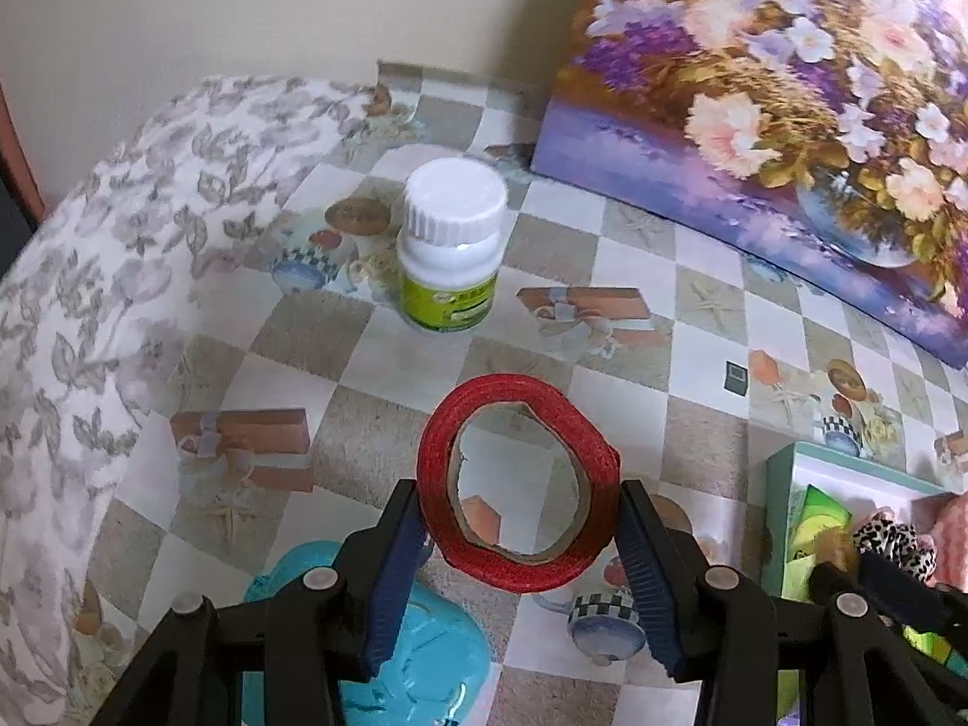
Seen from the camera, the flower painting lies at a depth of 26.5 centimetres.
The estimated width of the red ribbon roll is 5.7 centimetres.
